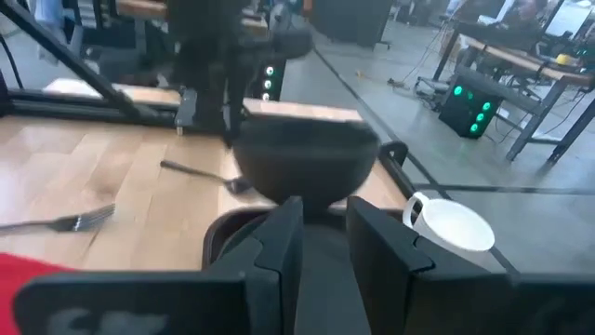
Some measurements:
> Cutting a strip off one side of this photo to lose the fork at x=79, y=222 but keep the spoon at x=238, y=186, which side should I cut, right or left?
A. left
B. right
A.
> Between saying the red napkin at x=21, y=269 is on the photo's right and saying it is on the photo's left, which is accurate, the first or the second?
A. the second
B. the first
A.
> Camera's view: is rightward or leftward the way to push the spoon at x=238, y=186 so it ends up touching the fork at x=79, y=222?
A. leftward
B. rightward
A.
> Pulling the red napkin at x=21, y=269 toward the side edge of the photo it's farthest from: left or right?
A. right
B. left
A.
